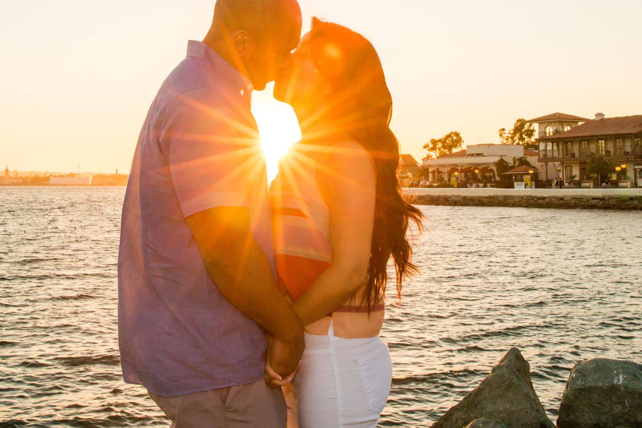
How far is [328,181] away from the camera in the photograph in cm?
247

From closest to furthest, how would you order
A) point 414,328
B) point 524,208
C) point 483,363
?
point 483,363 → point 414,328 → point 524,208

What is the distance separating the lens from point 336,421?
243cm

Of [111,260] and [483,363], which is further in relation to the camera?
[111,260]

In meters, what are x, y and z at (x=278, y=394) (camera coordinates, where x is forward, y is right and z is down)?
(2.29, -0.15, 0.62)

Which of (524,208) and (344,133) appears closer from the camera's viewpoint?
(344,133)

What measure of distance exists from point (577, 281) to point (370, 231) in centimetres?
2058

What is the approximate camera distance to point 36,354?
12335 millimetres

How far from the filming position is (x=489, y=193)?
74729mm

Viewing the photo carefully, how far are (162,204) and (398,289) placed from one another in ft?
4.92

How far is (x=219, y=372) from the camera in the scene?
211cm

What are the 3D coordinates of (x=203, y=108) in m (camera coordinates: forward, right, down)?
(2.00, -0.36, -0.33)

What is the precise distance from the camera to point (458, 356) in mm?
11962

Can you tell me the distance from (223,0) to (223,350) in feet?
3.88

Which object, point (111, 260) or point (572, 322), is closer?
point (572, 322)

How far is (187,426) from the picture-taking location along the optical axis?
2.13 meters

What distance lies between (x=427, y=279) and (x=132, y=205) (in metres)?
20.5

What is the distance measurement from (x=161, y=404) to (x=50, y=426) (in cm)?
738

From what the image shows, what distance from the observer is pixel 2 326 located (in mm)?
14905

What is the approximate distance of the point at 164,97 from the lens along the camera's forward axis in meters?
2.05

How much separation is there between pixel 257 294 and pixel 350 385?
61 centimetres

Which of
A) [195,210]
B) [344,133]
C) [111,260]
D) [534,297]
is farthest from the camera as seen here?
[111,260]

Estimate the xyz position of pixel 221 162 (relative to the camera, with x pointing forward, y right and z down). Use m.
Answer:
(1.98, -0.30, -0.16)
